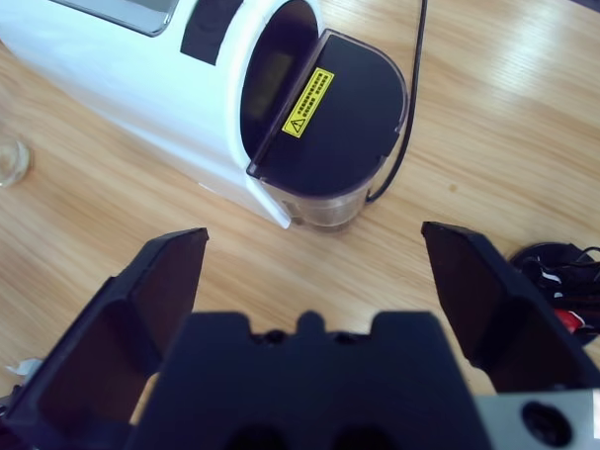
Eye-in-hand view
Assess if pixel (105, 49) is at a larger distance from the camera than pixel (569, 238).
A. No B. Yes
-> A.
Assess if the tank seen at (331, 131) is at a larger distance from the camera than pixel (234, 229).
A. No B. Yes
-> A.
Assess if pixel (395, 306) is at a larger distance from the camera than pixel (205, 196).
A. Yes B. No
-> B.
